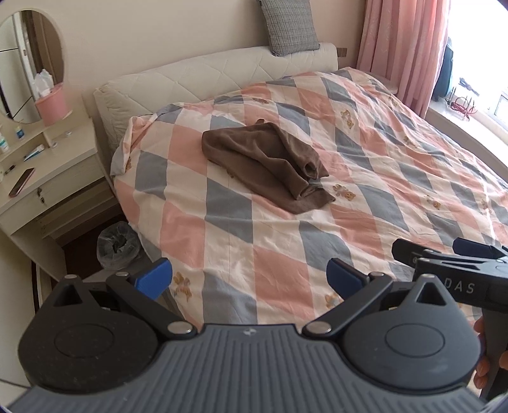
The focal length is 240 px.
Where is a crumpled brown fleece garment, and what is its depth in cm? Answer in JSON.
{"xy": [267, 165], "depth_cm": 64.1}
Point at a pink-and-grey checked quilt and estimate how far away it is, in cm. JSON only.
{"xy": [317, 254], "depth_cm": 53.9}
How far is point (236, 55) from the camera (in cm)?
104.1
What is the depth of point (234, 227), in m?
0.589
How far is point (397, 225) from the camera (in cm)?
60.9
